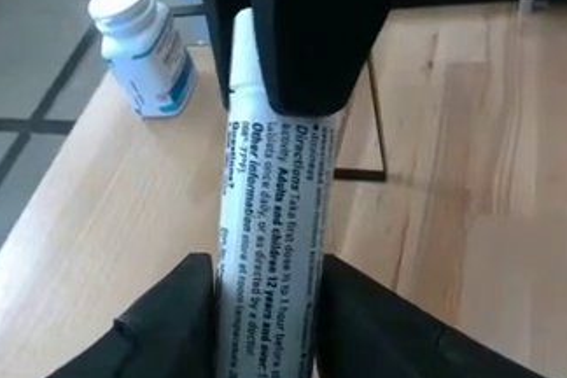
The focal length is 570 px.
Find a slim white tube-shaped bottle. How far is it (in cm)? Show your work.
Location: (279, 161)
Edges: (219, 230), (322, 237)
Span in the image = sqrt((322 - 219)^2 + (237 - 230)^2) = 103 px
Actual span: about 1.7 cm
Depth = focal length * actual span / span in the image = 570 * 1.7 / 103 = 9.4 cm
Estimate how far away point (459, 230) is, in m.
0.43
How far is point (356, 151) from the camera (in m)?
0.51
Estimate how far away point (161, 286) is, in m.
0.09
